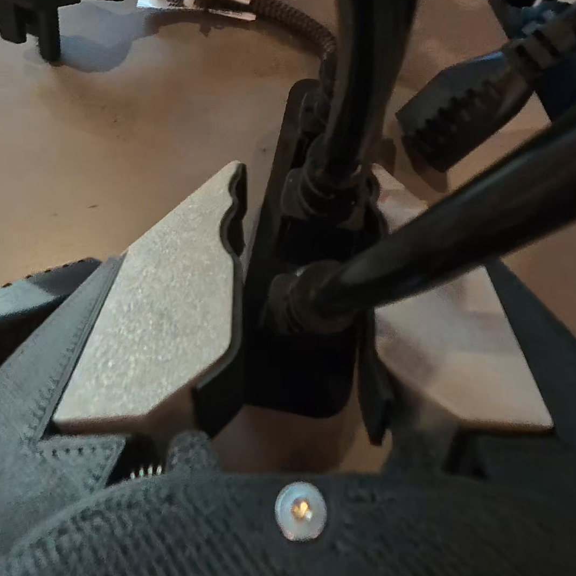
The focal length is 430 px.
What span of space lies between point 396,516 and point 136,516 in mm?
29

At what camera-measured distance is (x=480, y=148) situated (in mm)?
181

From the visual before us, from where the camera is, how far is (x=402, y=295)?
0.066m

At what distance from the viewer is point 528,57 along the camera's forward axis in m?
0.122

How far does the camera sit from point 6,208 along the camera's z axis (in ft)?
0.540

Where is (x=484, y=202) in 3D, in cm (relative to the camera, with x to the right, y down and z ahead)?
(2.2, -1.0, 4.7)

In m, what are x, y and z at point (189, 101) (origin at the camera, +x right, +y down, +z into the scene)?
(-0.043, -0.083, 0.178)

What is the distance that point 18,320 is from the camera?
12.1 centimetres

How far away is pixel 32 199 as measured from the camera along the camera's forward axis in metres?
0.166

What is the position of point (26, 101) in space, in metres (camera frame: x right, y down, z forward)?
(-0.109, -0.080, 0.174)

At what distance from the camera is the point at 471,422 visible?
0.067 metres

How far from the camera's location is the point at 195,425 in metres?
0.075

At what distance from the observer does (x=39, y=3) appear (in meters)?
0.152
